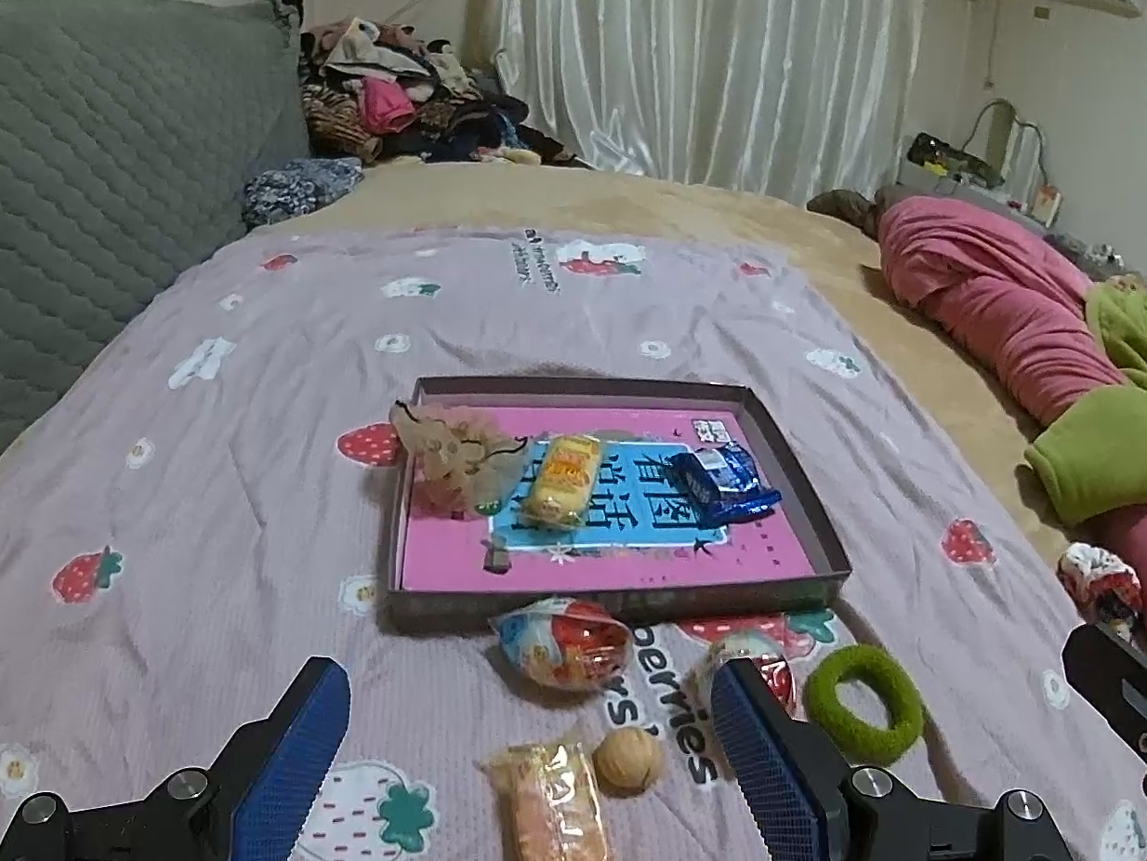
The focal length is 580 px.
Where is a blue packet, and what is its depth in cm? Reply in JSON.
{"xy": [718, 477], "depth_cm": 41.5}
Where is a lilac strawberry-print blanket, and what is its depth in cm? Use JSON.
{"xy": [180, 536], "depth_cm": 36.0}
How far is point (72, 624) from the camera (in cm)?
28.5
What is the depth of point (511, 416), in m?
0.49
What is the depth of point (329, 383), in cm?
51.2
